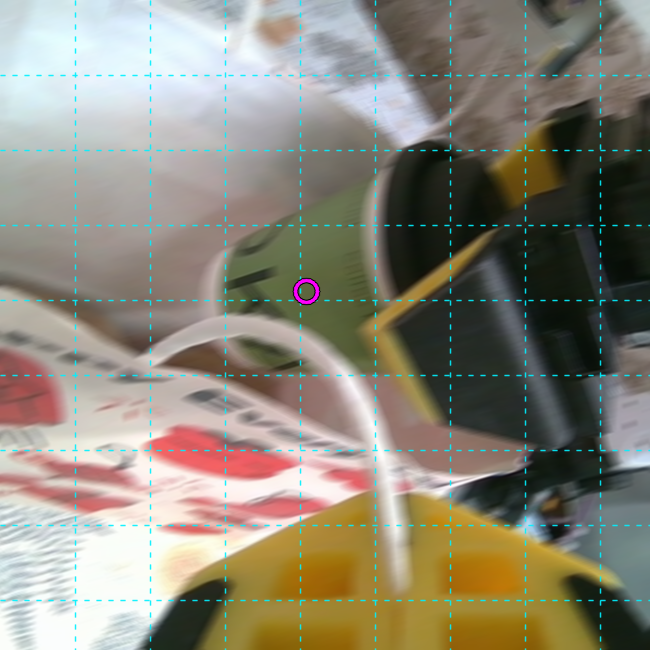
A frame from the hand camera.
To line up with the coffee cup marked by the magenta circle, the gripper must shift left.
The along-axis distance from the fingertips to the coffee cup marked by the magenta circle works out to 10.6cm.
